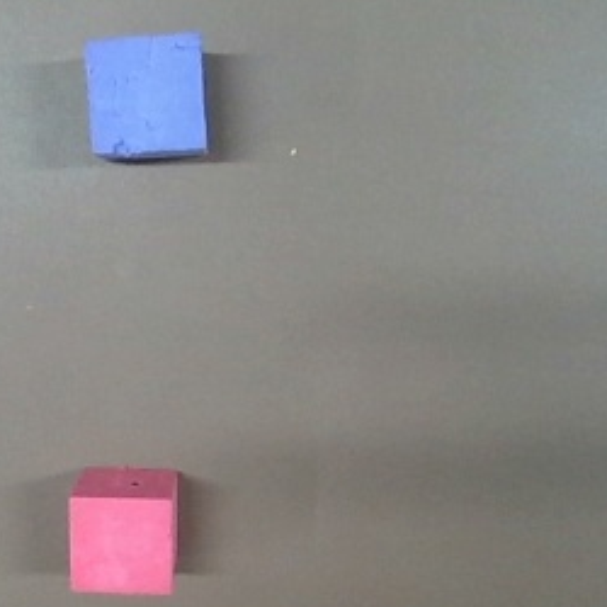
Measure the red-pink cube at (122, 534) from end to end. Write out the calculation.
Physical size ≈ 7.8 cm
Endpoints: (120, 594), (125, 468)
Apparent size = √((125 − 120)² + (594 − 468)²) = 126 px
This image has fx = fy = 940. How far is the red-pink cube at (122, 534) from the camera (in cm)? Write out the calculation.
Distance from the camera = focal length × physical size / apparent size = 940 × 7.8 / 126 = 58.2 cm
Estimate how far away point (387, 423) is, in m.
0.587
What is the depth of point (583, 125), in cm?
54.5
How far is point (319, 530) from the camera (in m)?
0.604
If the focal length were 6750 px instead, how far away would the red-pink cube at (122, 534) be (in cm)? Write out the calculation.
Distance from the camera = focal length × physical size / apparent size = 6750 × 7.8 / 126 = 417.9 cm
